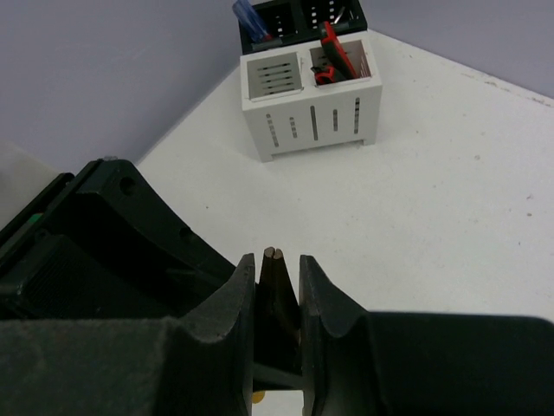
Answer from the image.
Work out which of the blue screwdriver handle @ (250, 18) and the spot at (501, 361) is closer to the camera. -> The spot at (501, 361)
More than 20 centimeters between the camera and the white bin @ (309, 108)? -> Yep
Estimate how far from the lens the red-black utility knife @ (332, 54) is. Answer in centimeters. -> 44 centimeters
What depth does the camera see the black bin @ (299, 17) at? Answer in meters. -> 0.51 meters
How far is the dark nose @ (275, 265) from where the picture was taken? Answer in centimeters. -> 13 centimeters
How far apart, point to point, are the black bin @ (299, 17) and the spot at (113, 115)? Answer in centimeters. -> 35 centimeters
